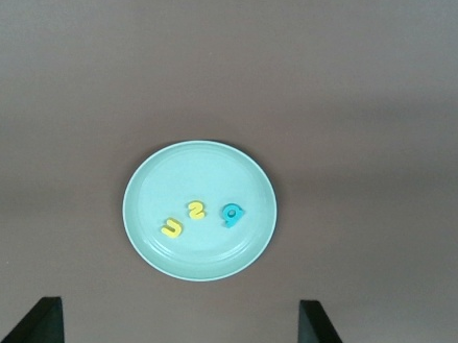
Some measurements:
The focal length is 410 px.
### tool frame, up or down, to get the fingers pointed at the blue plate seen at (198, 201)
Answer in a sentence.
The gripper should go down.

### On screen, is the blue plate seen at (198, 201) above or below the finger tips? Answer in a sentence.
The blue plate seen at (198, 201) appears above the finger tips in the photo.

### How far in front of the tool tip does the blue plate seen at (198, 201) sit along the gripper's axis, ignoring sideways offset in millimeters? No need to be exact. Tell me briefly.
Something like 371mm.

